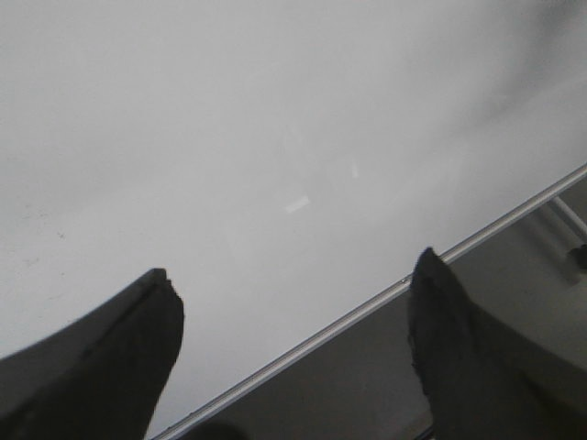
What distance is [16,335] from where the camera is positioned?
1.018ft

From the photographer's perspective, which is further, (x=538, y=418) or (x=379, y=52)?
(x=379, y=52)

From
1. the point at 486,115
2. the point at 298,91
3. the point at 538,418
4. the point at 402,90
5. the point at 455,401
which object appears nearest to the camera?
the point at 538,418

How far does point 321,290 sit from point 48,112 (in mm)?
253

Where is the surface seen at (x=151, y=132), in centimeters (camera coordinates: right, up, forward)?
(-9.2, 4.5, 29.2)

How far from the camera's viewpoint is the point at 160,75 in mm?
280

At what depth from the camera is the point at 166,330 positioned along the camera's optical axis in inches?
4.23

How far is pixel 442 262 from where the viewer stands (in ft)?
0.399

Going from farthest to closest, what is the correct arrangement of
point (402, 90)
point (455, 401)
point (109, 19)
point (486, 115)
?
point (486, 115) → point (402, 90) → point (109, 19) → point (455, 401)

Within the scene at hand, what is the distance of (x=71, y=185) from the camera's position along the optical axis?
285 mm

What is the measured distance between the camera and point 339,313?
420 mm

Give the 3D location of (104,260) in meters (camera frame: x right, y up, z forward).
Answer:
(-0.131, -0.041, 0.315)

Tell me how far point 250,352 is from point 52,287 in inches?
6.63

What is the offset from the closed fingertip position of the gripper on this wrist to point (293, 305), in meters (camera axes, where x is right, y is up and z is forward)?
(0.000, -0.058, 0.278)

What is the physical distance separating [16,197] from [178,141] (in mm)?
101

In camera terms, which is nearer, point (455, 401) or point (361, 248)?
point (455, 401)

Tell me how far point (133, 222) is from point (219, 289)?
90 millimetres

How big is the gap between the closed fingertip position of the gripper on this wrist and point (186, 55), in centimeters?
21.6

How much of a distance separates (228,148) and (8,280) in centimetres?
16.5

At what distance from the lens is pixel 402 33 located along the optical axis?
33.7 cm

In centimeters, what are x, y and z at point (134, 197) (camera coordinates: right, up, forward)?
(-10.8, 0.3, 30.5)

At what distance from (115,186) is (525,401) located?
27.9 centimetres

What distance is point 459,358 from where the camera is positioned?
0.088 m

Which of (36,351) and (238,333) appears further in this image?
(238,333)

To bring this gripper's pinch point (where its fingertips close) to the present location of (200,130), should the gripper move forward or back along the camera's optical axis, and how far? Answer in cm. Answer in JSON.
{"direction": "forward", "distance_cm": 18.9}

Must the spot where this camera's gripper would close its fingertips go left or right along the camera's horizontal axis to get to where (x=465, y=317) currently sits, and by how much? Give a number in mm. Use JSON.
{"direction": "right", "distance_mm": 34}

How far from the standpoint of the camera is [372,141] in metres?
0.365
